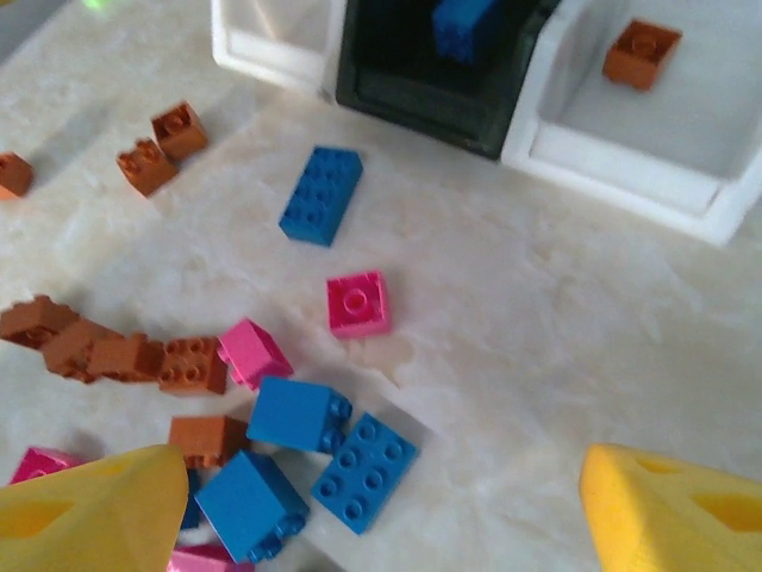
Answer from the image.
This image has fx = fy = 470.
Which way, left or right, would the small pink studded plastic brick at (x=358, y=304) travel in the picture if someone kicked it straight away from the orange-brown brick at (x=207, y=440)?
right
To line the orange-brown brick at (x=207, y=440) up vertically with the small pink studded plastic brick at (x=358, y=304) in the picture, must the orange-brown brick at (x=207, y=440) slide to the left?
no
